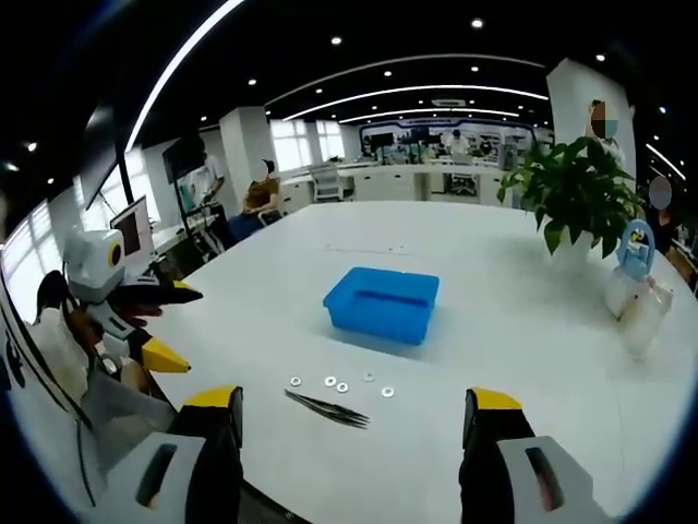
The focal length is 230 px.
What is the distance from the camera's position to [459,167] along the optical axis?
239.3 cm

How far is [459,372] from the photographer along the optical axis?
26.7 centimetres

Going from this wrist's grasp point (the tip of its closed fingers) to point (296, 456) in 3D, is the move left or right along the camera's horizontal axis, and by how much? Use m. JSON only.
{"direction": "left", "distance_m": 0.068}

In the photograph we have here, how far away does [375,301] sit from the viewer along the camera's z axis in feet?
1.40

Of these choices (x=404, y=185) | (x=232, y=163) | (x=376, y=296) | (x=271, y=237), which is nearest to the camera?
(x=376, y=296)

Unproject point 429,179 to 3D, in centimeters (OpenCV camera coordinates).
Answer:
(116.0, -147.5, 311.6)

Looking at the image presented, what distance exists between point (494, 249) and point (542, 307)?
25.3cm

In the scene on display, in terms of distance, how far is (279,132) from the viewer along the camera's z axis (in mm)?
4572

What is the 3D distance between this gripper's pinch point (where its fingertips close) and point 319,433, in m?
0.16

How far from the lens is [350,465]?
18.7cm

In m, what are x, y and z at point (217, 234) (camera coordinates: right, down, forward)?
(-1.495, -0.482, 2.221)

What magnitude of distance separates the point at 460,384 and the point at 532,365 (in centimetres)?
12.1

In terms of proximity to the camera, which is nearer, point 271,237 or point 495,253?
point 495,253

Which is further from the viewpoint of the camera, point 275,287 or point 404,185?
point 404,185

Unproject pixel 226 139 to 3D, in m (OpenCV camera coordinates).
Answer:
(-2.540, -2.794, 3.528)

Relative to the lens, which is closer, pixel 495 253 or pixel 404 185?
pixel 495 253

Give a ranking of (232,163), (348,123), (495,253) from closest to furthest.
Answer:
(495,253) → (232,163) → (348,123)

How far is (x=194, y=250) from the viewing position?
6.860 feet

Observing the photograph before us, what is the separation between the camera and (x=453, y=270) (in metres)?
0.49

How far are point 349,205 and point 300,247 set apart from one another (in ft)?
1.61

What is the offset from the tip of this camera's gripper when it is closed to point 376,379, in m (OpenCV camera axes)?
(0.029, 0.074, 0.160)

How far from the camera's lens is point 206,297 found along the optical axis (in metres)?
0.55

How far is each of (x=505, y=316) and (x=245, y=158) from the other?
462.9 centimetres

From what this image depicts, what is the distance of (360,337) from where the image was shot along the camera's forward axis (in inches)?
14.10

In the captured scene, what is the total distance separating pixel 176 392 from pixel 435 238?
0.73 metres

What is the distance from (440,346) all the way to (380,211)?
2.448ft

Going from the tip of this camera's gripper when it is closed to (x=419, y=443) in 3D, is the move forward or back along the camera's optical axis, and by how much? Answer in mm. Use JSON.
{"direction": "forward", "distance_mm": 72}
